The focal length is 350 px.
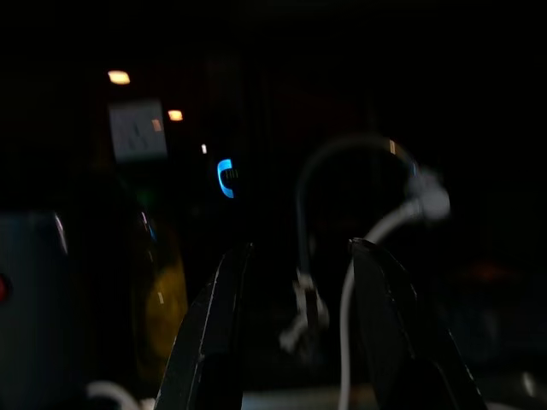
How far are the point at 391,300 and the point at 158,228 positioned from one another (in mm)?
434

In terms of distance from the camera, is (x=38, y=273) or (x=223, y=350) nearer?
(x=223, y=350)

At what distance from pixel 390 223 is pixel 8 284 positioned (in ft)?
1.435

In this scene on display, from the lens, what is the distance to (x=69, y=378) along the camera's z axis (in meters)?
0.428

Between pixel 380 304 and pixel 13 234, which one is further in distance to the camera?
pixel 13 234

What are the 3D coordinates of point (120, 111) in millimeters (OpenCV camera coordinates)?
(-234, -135, 520)

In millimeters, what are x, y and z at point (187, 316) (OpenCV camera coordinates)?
(-19, 25, 75)

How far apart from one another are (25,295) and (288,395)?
0.339 metres

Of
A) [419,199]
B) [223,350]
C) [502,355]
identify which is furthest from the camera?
[502,355]

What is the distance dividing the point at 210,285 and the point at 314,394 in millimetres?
414

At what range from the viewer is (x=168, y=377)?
63 millimetres

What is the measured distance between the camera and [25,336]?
1.333 feet

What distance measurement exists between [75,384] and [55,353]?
5.0cm

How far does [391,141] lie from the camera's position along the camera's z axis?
0.405m

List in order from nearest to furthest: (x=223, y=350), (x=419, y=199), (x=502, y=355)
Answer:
1. (x=223, y=350)
2. (x=419, y=199)
3. (x=502, y=355)

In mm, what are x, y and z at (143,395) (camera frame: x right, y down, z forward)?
(-172, 253, 445)

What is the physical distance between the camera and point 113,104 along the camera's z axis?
52.0 centimetres

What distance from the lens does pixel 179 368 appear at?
6.4 cm

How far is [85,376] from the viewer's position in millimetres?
443

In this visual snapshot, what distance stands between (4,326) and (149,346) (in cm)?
17.2

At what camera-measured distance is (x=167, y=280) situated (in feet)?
1.561

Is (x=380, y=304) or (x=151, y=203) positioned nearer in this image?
(x=380, y=304)

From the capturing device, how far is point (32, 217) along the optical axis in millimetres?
403
